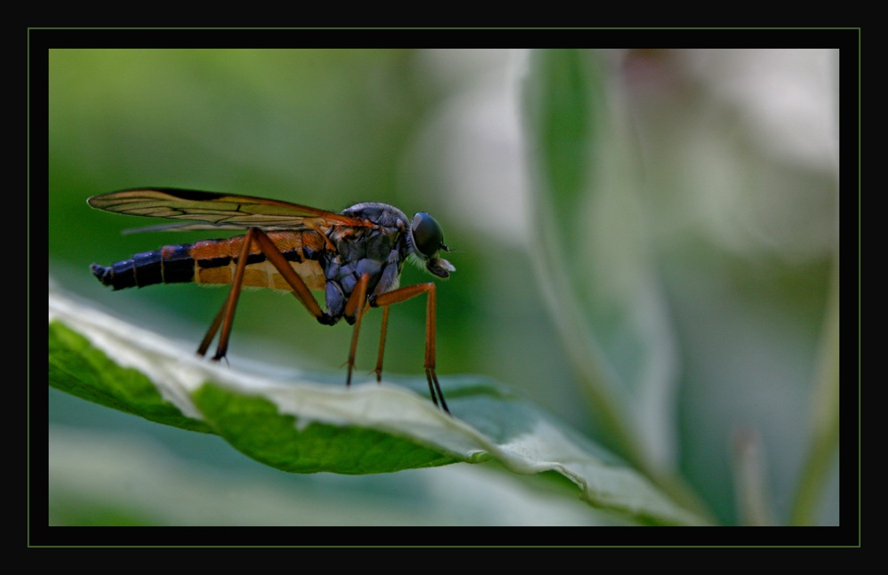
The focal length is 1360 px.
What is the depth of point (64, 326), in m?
0.05
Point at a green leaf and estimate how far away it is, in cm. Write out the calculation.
Pixel: (333, 416)
Endpoints: (53, 354), (702, 523)
Span in the image = sqrt((702 - 53)**2 + (523 - 354)**2) = 671 px
True span ~ 2.3 cm
Distance = focal length * true span / span in the image = 1360 * 2.3 / 671 = 4.7 cm
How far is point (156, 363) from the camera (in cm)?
4.5
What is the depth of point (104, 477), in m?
0.06
